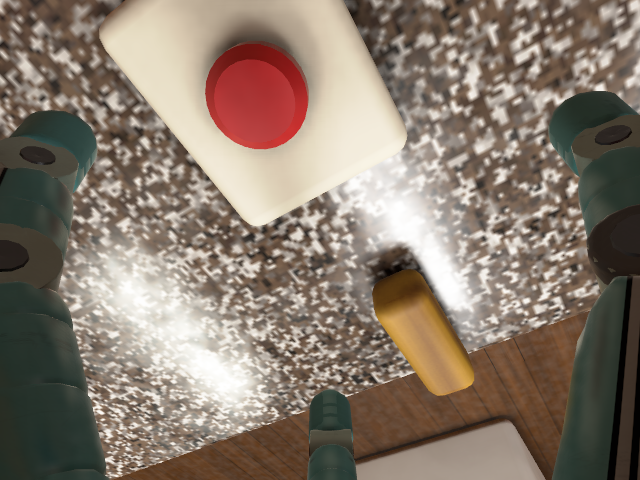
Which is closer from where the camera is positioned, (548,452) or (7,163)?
(7,163)

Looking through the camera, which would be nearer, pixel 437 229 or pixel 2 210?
pixel 2 210

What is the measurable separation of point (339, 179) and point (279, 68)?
63mm

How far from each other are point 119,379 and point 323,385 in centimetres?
17.2

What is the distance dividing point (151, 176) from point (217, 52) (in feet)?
0.313

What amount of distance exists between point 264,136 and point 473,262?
165 mm

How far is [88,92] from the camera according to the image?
21.2cm

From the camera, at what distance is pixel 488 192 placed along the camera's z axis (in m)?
0.238

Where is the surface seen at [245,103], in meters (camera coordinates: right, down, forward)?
(-0.031, -0.057, 0.169)

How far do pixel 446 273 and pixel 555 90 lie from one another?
4.86 inches

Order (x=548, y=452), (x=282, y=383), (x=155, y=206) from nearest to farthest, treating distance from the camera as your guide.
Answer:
(x=155, y=206), (x=282, y=383), (x=548, y=452)

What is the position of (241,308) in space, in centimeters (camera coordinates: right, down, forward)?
(-5.7, 5.0, 29.2)

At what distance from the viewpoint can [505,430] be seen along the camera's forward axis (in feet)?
5.901

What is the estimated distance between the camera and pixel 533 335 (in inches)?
62.51

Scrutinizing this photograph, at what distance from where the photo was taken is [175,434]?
0.382m

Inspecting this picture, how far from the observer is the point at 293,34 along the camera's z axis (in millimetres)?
168

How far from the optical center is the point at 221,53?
0.172 m

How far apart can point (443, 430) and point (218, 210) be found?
2.051 meters

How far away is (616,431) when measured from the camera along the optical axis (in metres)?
0.048

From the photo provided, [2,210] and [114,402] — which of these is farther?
[114,402]

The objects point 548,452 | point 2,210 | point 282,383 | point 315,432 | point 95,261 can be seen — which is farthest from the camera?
point 548,452

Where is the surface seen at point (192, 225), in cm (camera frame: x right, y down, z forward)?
(-8.1, -0.9, 25.5)

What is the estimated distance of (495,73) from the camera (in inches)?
7.95
